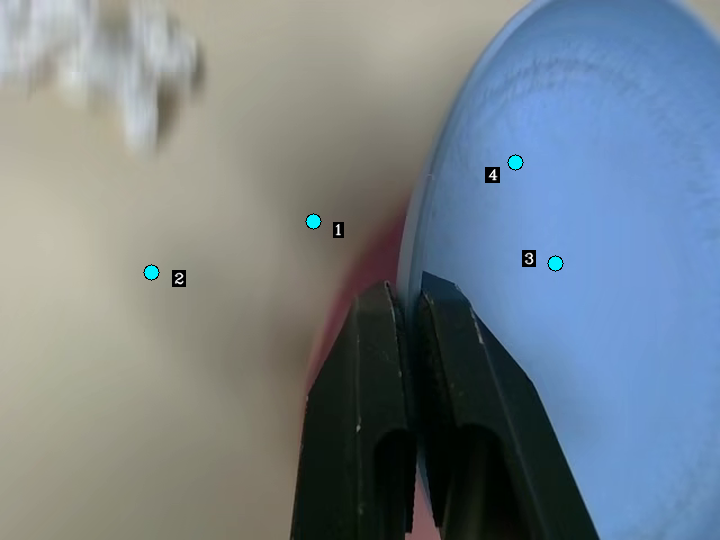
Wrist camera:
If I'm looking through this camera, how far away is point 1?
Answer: Point 1 is at a depth of 175 millimeters.
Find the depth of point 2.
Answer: Point 2 appears at a camera distance of 148 millimeters.
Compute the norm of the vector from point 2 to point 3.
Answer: Point 3 lies at a distance from point 2 of about 130 millimeters.
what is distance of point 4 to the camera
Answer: The camera is separated from point 4 by 130 millimeters.
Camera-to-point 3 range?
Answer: Relative to the camera, point 3 sits at a depth of 135 millimeters.
